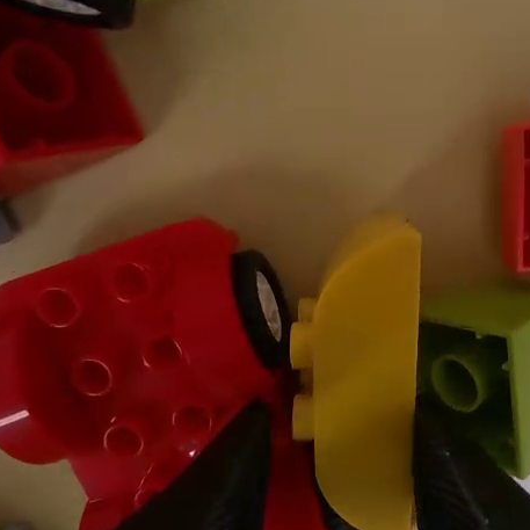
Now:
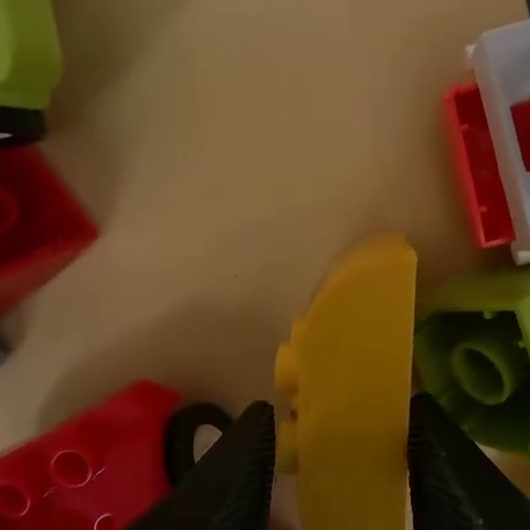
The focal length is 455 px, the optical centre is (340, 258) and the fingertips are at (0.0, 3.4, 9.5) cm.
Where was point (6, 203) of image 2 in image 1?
[66, 82]
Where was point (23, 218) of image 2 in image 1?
[78, 103]
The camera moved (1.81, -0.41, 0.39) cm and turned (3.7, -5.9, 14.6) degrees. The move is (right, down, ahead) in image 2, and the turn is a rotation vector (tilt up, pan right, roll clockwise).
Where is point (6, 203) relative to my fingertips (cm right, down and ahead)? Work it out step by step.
In image 1: (66, 82)
Lens distortion: small
Corrected for the turn = (66, 82) rotated by (-3.7, 5.9, -14.6) degrees = (101, 187)
Shift in x = 101 - 6 = 95 px
Pixels from centre = 101 - 340 = -239 px
Depth = (focal length × move right - pixels from centre × move ahead) / shift = (455 × 1.81 - (-239) × 0.39) / 95 = (823.55 - (-93.21)) / 95 = 916.76 / 95 = 9.7 cm
Right of the camera = (x - centre x) × depth / focal length = (6 - 340) × 9.7 / 455 = -7.1 cm
Down from the camera = (y - centre y) × depth / focal length = (203 - 258) × 9.7 / 455 = -1.2 cm
From the fingertips = (right, down, depth) - fingertips = (-7.1, -1.2, 9.7) - (0.0, 3.4, 9.5) = (-7.1, -4.6, 0.2) cm
Between the fingers? no
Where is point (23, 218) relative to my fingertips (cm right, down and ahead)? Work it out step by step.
In image 1: (78, 103)
Lens distortion: small
Corrected for the turn = (78, 103) rotated by (-3.7, 5.9, -14.6) degrees = (116, 202)
Shift in x = 116 - 23 = 93 px
Pixels from centre = 116 - 340 = -224 px
Depth = (focal length × move right - pixels from centre × move ahead) / shift = (455 × 1.81 - (-224) × 0.39) / 93 = (823.55 - (-87.36)) / 93 = 910.91 / 93 = 9.8 cm
Right of the camera = (x - centre x) × depth / focal length = (23 - 340) × 9.8 / 455 = -6.8 cm
Down from the camera = (y - centre y) × depth / focal length = (218 - 258) × 9.8 / 455 = -0.9 cm
From the fingertips = (right, down, depth) - fingertips = (-6.8, -0.9, 9.8) - (0.0, 3.4, 9.5) = (-6.8, -4.3, 0.3) cm
Between the fingers? no
